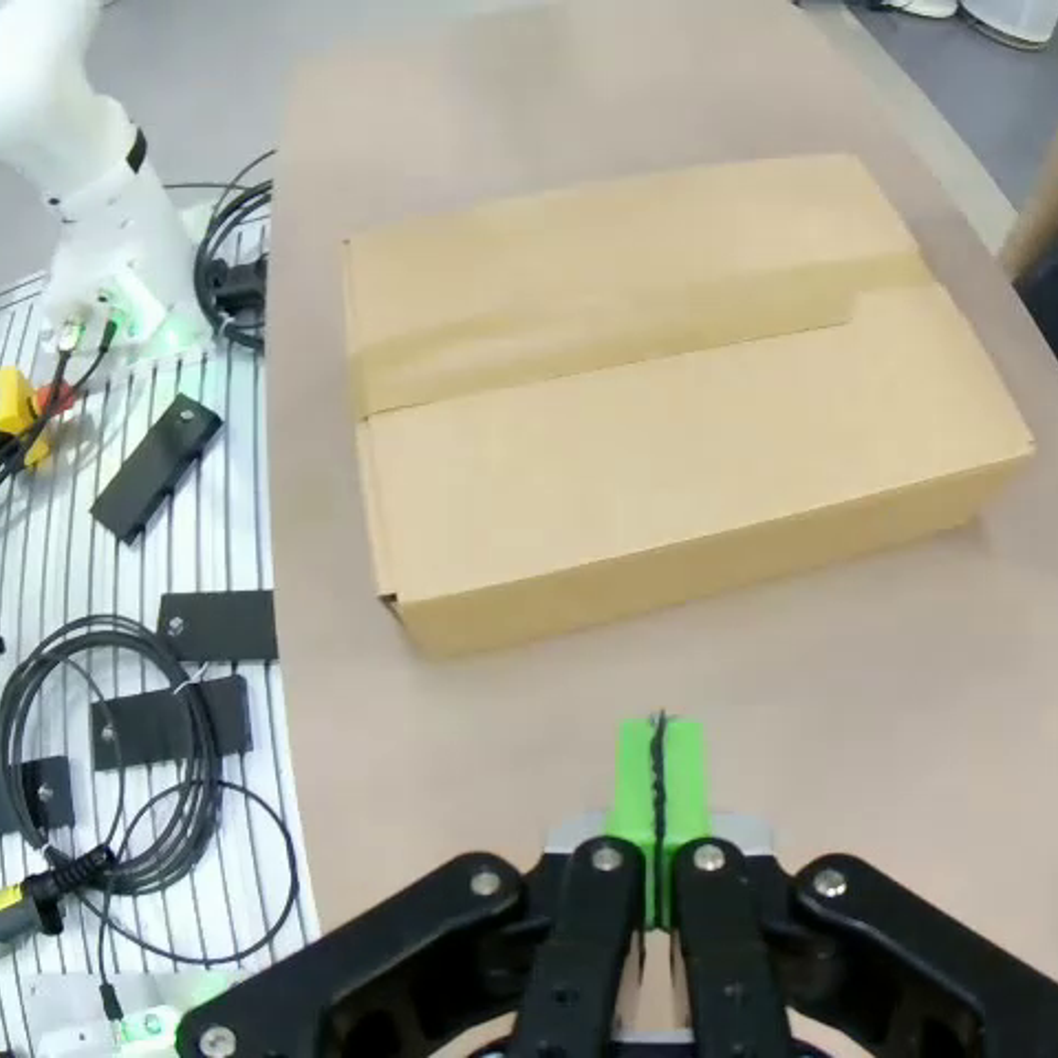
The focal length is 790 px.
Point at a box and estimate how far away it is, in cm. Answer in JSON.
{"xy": [563, 494], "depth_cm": 37.3}
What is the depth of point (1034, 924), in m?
0.382
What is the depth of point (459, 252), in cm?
43.8
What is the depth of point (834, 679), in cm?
44.4
